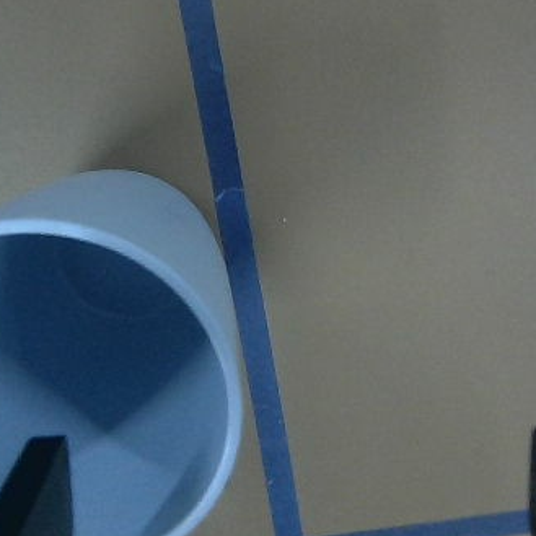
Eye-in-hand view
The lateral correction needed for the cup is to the left.
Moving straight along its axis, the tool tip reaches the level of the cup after 86 millimetres.
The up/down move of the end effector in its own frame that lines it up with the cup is 3 millimetres up.
